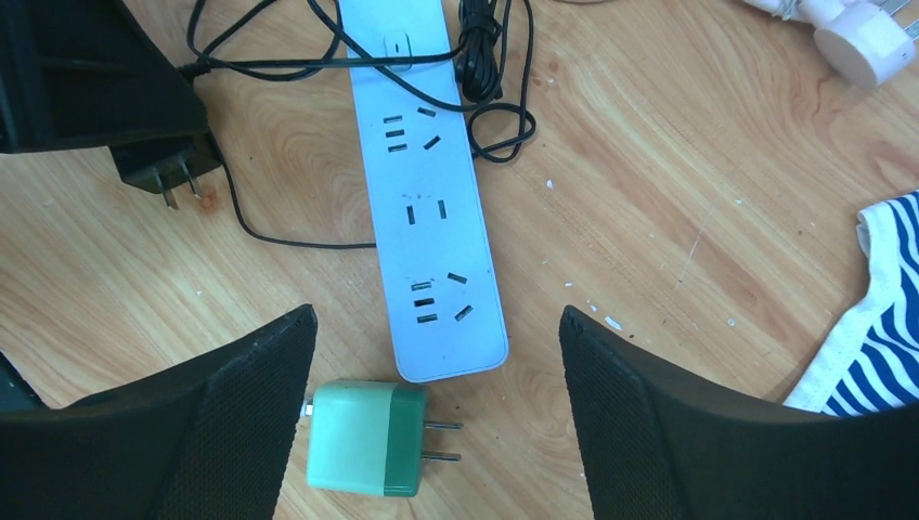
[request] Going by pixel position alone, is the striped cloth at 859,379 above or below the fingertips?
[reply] Below.
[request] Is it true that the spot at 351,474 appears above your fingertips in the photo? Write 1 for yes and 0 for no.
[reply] 0.
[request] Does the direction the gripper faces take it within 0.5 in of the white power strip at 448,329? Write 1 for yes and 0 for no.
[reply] 0
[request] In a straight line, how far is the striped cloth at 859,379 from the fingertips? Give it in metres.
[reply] About 0.193 m.
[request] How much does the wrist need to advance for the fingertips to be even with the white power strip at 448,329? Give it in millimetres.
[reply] About 14 mm.
